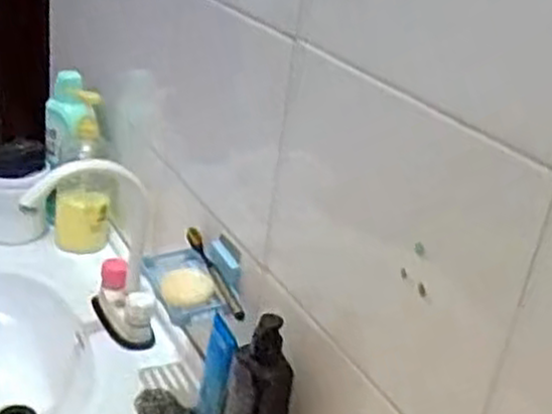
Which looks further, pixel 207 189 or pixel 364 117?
pixel 207 189

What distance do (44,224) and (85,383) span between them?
354 mm

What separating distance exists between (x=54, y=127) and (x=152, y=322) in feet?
1.330

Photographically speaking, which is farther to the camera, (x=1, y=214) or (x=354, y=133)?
(x=1, y=214)

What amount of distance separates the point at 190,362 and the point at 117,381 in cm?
10.2

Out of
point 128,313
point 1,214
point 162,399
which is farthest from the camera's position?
point 1,214

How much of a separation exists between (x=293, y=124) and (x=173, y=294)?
0.247 meters

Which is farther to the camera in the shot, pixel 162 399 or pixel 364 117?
pixel 162 399

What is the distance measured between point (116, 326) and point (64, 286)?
13.9 centimetres

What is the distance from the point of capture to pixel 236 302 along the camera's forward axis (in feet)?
2.971

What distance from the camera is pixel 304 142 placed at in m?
0.883

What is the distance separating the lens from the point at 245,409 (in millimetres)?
812

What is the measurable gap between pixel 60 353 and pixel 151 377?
0.580ft

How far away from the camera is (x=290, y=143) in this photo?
887mm

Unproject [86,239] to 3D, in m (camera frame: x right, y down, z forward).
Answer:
(-0.326, 0.055, 1.362)

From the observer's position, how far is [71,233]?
4.432 ft

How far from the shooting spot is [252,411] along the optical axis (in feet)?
2.652

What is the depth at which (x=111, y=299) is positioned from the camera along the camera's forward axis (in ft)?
3.738

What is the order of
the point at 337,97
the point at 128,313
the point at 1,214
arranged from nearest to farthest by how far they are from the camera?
the point at 337,97 < the point at 128,313 < the point at 1,214

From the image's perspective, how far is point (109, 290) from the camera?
1153 mm

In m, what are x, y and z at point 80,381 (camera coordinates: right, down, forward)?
(-0.281, 0.252, 1.134)

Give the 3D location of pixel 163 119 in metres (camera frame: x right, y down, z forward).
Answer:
(-0.181, -0.141, 1.296)

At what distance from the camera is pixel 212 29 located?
53.21 inches
